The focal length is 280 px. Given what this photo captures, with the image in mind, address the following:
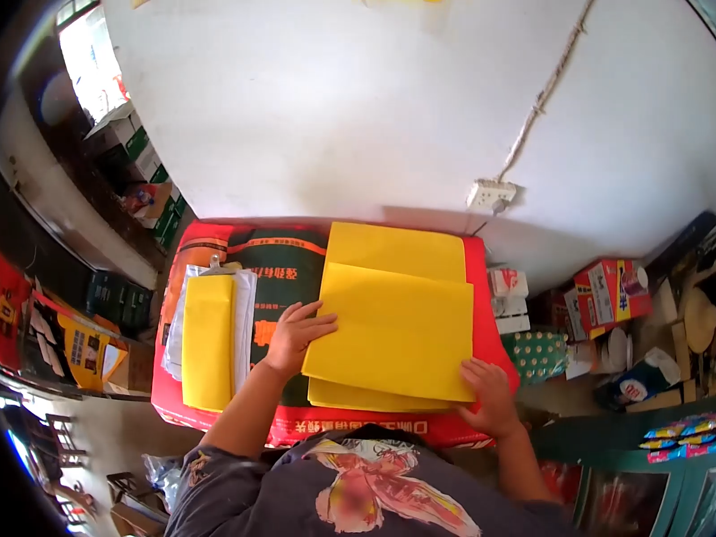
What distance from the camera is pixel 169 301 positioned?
24.97 inches

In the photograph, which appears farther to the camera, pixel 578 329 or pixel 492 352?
pixel 578 329

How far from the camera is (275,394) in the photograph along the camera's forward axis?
0.426 meters

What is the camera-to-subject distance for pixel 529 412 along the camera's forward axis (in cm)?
129.5

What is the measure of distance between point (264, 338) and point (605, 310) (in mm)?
1400

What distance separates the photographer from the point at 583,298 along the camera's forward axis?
1052 mm

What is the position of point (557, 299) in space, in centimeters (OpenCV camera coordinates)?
(111.4, 18.6, 125.0)

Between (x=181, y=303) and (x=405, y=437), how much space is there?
24.68 inches

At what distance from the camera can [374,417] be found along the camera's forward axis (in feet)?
1.771

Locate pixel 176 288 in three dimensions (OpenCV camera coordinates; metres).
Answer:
(-0.506, 0.057, 0.643)

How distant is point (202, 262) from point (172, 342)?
0.231m

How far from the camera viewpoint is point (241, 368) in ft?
1.904

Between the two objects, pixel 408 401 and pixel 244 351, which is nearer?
pixel 408 401

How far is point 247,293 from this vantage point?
24.87 inches

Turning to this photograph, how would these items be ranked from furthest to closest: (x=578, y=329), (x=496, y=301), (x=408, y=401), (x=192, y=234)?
(x=578, y=329) > (x=496, y=301) > (x=192, y=234) > (x=408, y=401)

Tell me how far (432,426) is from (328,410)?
23.9 centimetres

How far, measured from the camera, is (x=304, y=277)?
669 mm

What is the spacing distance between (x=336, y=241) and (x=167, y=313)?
1.711ft

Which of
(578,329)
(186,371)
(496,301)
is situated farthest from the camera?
(578,329)

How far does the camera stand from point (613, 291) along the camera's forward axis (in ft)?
2.866

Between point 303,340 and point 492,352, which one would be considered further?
point 492,352

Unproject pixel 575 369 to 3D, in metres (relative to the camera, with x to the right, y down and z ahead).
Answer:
(1.306, 0.646, 1.214)

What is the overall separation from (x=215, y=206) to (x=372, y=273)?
1.519 feet
